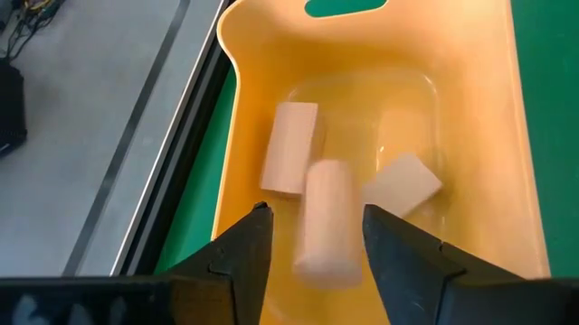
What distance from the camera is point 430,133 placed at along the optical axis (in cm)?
19.7

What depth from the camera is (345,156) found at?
0.209 meters

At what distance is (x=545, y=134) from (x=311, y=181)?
16.4 cm

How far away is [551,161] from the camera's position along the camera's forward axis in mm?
190

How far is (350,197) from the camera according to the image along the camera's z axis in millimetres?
166

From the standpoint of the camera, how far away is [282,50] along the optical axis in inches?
8.08

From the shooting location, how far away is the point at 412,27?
7.32 inches

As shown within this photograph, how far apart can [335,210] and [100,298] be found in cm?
13.2

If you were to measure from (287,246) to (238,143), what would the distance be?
74 mm

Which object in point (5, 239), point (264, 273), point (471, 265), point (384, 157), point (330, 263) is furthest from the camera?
point (5, 239)

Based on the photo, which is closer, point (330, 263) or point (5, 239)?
point (330, 263)

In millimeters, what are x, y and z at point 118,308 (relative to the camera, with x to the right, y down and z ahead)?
(-22, 18, 36)

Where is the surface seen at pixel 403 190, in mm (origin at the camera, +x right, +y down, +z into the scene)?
(66, 15, 176)

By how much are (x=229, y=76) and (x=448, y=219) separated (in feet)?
0.648

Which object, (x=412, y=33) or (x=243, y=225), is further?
(x=412, y=33)

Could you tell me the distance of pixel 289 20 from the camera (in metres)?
0.194

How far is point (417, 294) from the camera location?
0.069 m
